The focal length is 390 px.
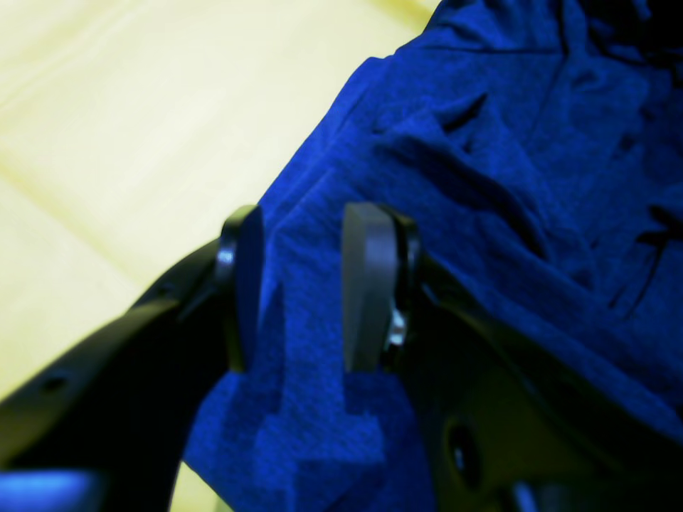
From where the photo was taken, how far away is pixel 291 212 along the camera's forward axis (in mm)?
172

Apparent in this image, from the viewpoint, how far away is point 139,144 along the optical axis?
20.1cm

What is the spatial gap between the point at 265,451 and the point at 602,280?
6.40 inches

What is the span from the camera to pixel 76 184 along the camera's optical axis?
0.629 feet

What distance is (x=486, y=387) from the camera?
6.7 centimetres

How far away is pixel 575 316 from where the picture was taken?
15.9cm

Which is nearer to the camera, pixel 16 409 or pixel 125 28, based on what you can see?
pixel 16 409

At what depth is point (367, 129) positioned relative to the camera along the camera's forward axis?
18.2 cm

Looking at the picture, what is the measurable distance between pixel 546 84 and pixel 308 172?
0.130 metres

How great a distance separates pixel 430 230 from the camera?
0.171 meters

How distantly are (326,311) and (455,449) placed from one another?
3.73 inches

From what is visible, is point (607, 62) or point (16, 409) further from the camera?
point (607, 62)

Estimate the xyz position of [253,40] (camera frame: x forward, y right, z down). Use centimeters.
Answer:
(22.4, -5.2, -12.6)

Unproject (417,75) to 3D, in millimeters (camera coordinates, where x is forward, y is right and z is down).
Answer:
(194, 37, -89)

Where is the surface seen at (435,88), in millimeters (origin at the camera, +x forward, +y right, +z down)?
(191, 45, -81)

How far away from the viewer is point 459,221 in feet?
0.563

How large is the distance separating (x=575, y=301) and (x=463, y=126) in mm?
90

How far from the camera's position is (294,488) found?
0.148 metres

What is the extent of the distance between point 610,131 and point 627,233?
0.181ft

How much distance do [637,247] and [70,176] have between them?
0.281m

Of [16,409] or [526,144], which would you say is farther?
[526,144]
